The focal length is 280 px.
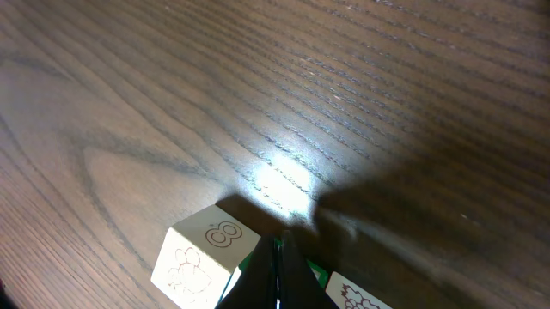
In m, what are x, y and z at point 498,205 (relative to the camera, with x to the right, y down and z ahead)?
(0.072, 0.017, 0.088)

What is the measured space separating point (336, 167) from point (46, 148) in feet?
0.61

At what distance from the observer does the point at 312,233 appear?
115mm

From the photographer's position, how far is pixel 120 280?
0.548ft

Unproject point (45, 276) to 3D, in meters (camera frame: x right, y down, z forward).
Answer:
(-0.165, 0.090, 0.200)

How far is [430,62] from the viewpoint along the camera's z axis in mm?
91

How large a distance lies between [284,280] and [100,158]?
0.14 meters

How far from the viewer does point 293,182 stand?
0.378ft

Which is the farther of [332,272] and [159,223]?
[159,223]

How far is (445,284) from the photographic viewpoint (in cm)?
9.7

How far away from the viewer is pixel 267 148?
11.8 centimetres

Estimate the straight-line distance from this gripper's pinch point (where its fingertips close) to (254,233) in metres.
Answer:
0.03

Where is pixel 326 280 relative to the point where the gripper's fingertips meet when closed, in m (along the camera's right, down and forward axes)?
(0.022, 0.016, 0.016)

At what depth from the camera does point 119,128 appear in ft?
0.49

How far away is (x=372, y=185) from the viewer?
4.05 inches

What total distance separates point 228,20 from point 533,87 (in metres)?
0.11

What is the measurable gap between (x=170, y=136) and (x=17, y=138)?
5.43 inches

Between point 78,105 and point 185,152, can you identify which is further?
point 78,105

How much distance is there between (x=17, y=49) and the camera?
0.18 metres

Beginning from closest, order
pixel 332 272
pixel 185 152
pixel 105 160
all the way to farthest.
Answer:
pixel 332 272 < pixel 185 152 < pixel 105 160

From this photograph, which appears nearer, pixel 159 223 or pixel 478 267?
pixel 478 267

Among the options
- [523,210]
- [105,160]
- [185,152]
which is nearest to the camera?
[523,210]

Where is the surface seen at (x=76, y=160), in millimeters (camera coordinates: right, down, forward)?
(-119, 4, 169)

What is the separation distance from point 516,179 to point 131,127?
0.17 meters

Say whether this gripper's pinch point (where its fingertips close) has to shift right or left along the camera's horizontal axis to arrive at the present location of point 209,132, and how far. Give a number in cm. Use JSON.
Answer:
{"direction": "left", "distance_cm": 2.9}

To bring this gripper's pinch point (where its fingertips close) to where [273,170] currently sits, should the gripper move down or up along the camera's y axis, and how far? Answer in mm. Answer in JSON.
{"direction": "up", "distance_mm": 28}

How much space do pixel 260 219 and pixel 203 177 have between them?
0.113 ft
